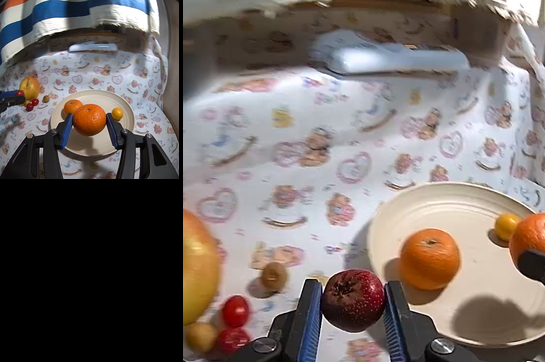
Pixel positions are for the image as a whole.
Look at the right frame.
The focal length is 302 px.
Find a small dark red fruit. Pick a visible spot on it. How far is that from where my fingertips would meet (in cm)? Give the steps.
Where the fingertips would meet: pixel (348, 289), depth: about 13.1 cm
Small dark red fruit: pixel (353, 299), depth: about 10.8 cm
Forward = object depth - fingertip depth = 10.8 - 13.1 = -2.3 cm
Right of the fingertips: about 0.2 cm
Down from the fingertips: about -0.2 cm
Distance = sqrt(forward^2 + right^2 + down^2) = sqrt((-2.3)^2 + 0.2^2 + (-0.2)^2) = 2.3 cm
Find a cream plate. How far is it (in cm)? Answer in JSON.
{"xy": [493, 315], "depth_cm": 21.2}
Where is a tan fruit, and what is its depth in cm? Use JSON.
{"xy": [202, 336], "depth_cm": 17.9}
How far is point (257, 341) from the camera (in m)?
0.079
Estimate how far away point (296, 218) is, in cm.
28.0
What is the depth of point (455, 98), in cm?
30.1
